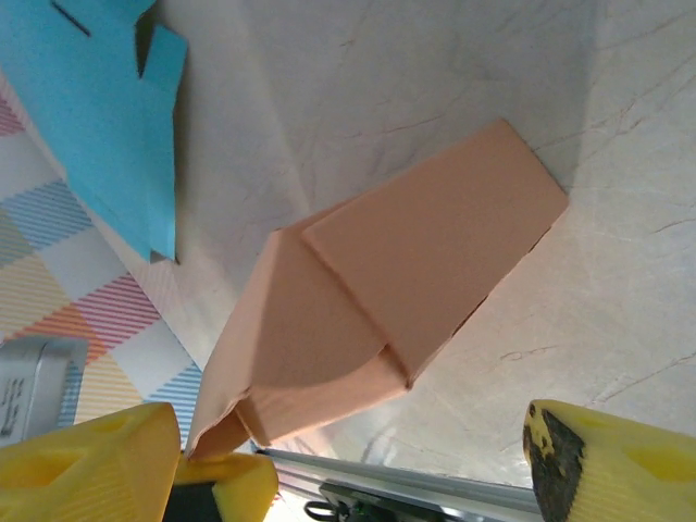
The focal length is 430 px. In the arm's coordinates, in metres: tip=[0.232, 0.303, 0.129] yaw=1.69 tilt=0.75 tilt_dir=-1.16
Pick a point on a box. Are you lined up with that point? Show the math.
Box: at (401, 272)
Where the gripper would land if lowered vertically: (384, 388)
Error right in the picture ≈ -0.010 m, ignoring height (the point only appears right of the landing spot because of the viewpoint)
Error up in the picture ≈ 0.017 m
Picture right, in the arm's axes = (cos(yaw), sin(yaw)) = (cos(1.69), sin(1.69)) = (-0.119, 0.993)
Picture up, in the arm's axes = (-sin(yaw), cos(yaw)) = (-0.993, -0.119)
Move = error right × picture right + error up × picture up = -0.010 × (-0.119, 0.993) + 0.017 × (-0.993, -0.119) = (-0.016, -0.012) m
New position = tip + move = (0.232, 0.303) + (-0.016, -0.012) = (0.216, 0.291) m
Length of the move = √((-0.016)² + (-0.012)²) = 0.02000 m
Lined up (within 0.02 m)? 0.02000 ≥ 0.02, so no
